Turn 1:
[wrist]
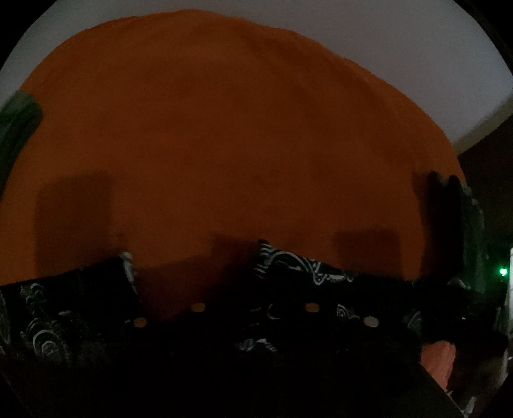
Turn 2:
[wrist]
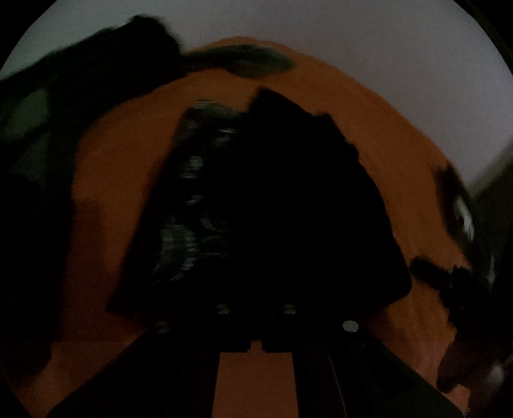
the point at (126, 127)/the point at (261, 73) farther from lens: The point at (261, 73)
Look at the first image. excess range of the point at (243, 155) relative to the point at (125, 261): 4.6 cm
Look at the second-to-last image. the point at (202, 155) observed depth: 14.1 cm
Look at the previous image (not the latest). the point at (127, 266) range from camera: 10.3 cm
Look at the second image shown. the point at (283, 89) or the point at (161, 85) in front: The point at (161, 85)
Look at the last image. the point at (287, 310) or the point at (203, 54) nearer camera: The point at (287, 310)
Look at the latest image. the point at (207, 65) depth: 33.2 cm
